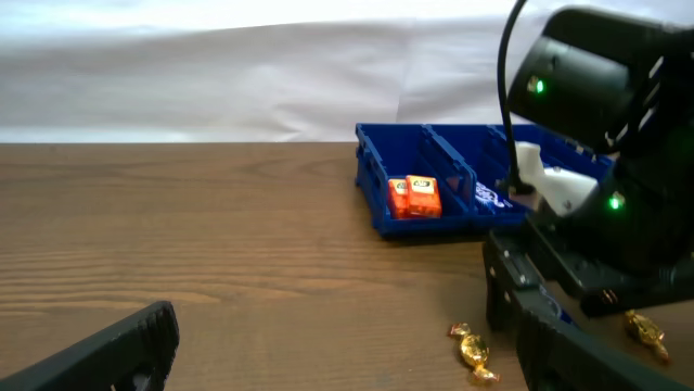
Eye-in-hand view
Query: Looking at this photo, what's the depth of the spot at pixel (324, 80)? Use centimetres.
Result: 55.9 centimetres
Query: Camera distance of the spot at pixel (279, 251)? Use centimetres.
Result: 37.3 centimetres
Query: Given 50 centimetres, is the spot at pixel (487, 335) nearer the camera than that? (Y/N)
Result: Y
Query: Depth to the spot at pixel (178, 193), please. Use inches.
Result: 17.9 inches
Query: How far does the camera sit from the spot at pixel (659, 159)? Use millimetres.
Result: 179 millimetres
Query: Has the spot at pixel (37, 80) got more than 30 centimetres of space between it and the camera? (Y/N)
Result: Y
